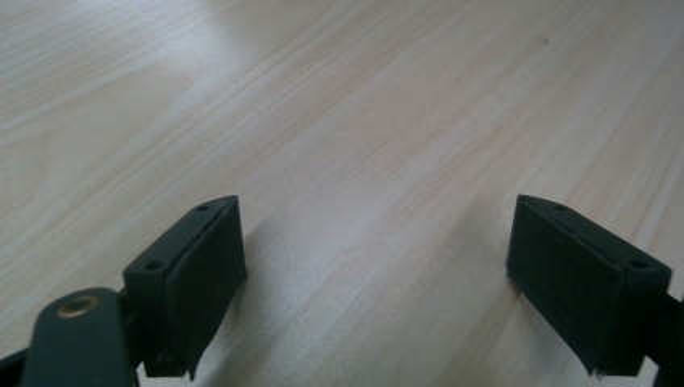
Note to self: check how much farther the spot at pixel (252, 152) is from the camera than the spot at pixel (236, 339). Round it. My estimate is 3 centimeters.
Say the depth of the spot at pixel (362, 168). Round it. Around 12 centimeters.
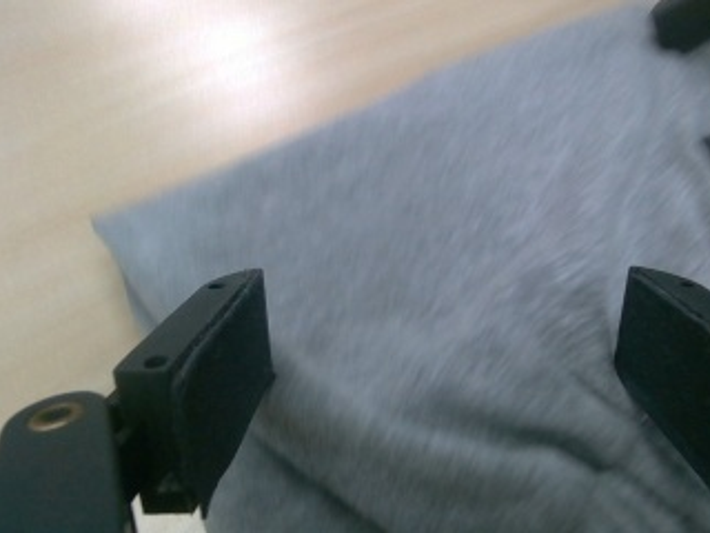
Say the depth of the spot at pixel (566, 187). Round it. Around 16 centimeters.
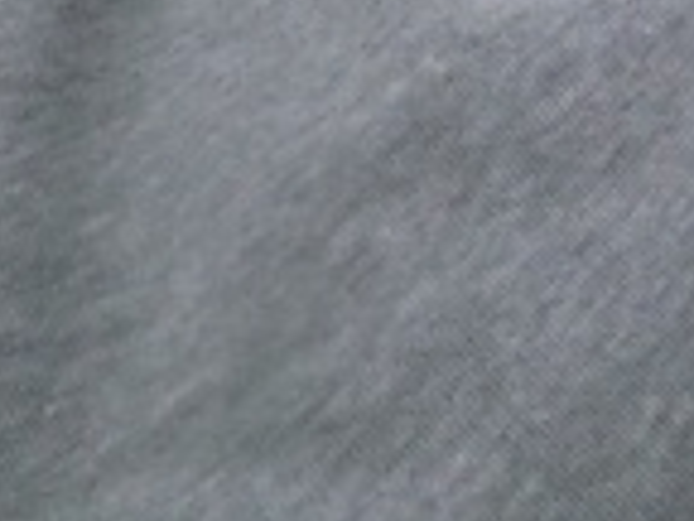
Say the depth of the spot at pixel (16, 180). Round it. Around 10 centimeters.
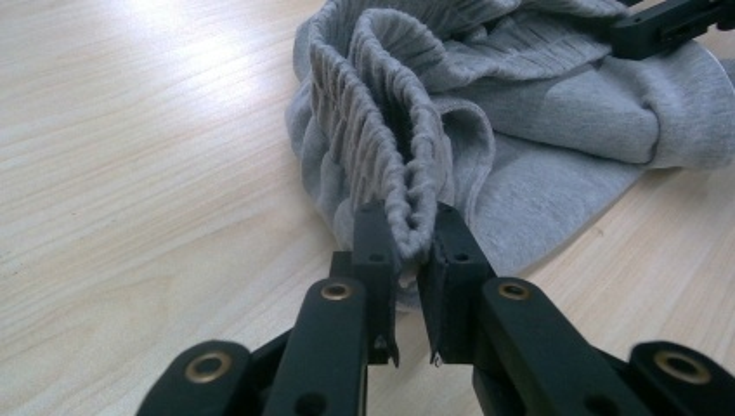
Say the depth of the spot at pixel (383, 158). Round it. Around 10 centimeters.
